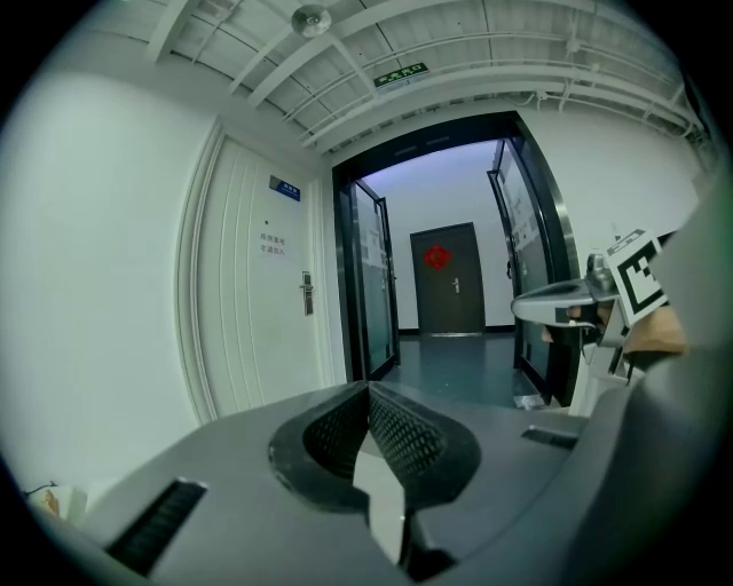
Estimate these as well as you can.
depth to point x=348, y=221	5.3 ft
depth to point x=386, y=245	7.3 ft
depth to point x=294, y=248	4.0 ft
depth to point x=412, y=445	0.2 ft
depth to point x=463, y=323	10.9 ft
